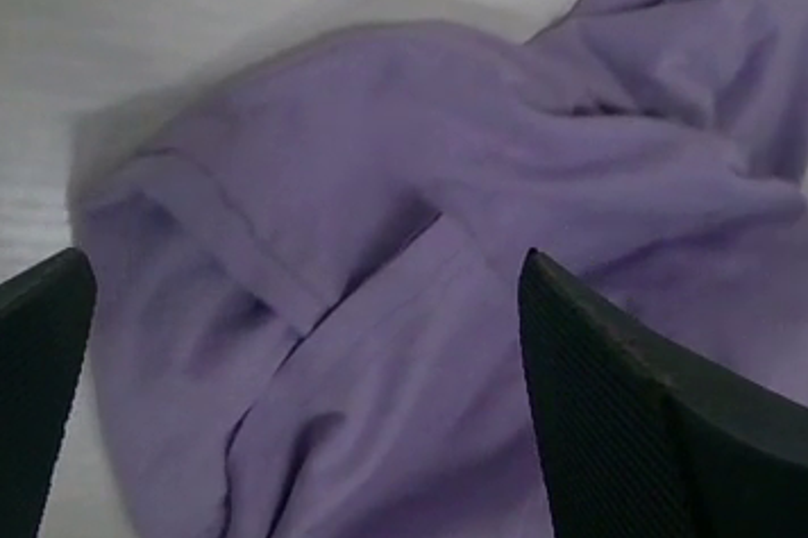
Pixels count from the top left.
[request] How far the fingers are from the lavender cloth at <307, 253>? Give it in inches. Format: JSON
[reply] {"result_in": 4.3}
